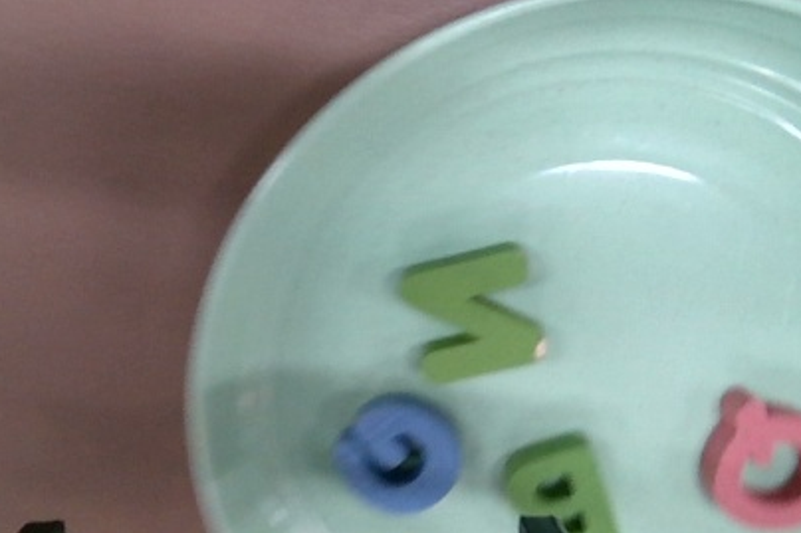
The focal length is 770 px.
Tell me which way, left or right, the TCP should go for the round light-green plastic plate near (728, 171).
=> right
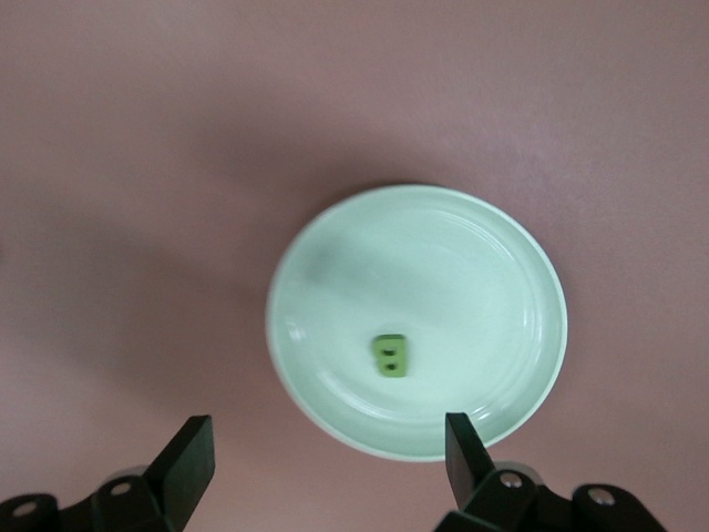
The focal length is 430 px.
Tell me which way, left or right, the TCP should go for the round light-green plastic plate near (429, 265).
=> right
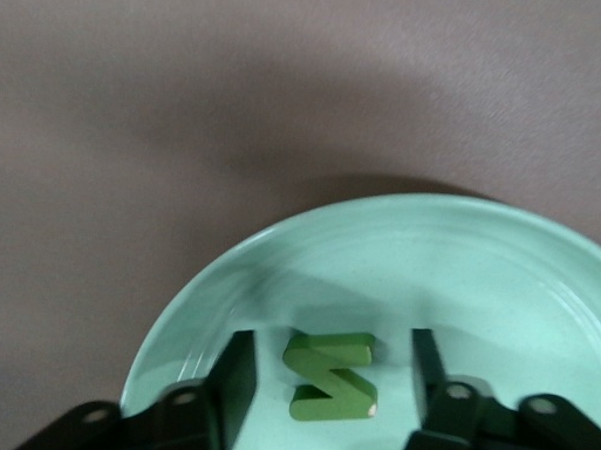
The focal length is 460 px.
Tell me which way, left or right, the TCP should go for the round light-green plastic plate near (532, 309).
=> right
